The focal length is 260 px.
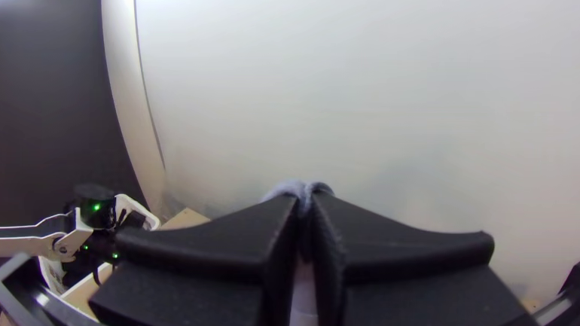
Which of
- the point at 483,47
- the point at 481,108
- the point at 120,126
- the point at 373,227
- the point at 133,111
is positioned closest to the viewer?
the point at 373,227

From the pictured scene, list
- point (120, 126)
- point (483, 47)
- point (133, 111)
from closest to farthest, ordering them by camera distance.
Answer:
point (483, 47) < point (133, 111) < point (120, 126)

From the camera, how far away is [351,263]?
0.039 metres

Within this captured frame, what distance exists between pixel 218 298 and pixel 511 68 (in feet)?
1.821

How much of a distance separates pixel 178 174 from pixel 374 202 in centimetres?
88.9

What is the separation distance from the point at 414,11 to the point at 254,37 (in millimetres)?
396

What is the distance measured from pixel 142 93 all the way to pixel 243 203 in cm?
70.5

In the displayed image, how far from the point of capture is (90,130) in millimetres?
1272

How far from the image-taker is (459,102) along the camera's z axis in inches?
16.67

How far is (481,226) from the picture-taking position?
0.507 metres

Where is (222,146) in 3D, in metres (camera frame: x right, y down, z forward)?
(-0.229, -0.053, 0.858)

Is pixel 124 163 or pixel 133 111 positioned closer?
pixel 133 111

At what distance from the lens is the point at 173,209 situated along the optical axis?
1395 millimetres

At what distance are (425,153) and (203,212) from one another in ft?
3.263

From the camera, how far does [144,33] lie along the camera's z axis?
863 mm

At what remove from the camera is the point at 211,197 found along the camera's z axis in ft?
3.454

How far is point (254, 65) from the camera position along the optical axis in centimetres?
64.3

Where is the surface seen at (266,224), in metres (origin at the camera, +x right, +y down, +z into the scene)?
(-0.006, 0.016, 0.064)

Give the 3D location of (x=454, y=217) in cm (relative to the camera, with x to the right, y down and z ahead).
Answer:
(40.1, 15.0, 53.9)

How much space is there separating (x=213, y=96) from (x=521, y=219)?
3.122 ft

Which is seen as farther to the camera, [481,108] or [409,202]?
[409,202]

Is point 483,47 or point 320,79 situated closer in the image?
point 483,47

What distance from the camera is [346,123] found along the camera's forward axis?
0.582 metres
